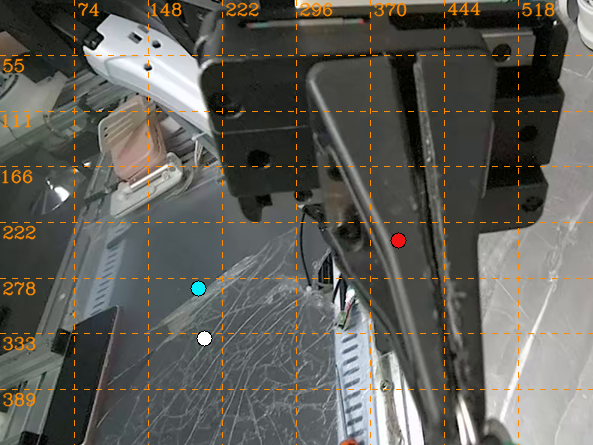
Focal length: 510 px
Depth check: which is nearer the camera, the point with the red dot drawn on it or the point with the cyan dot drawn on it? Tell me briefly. Should be the point with the red dot drawn on it.
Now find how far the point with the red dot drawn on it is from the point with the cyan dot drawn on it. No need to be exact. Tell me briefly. Estimated: 63cm.
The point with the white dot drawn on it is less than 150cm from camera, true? Yes.
